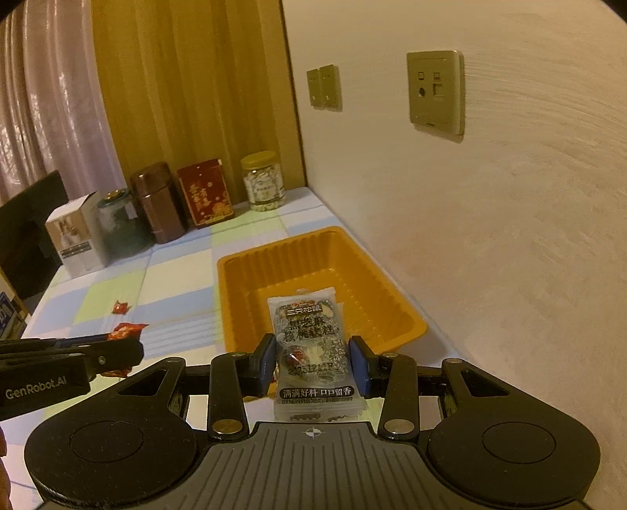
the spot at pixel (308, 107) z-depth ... 630 millimetres.
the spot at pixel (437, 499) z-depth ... 35 millimetres.
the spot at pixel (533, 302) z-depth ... 200 millimetres.
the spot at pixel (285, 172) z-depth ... 801 millimetres.
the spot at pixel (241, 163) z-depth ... 689 millimetres.
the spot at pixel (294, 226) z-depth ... 649 millimetres.
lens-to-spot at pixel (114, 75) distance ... 490 millimetres.
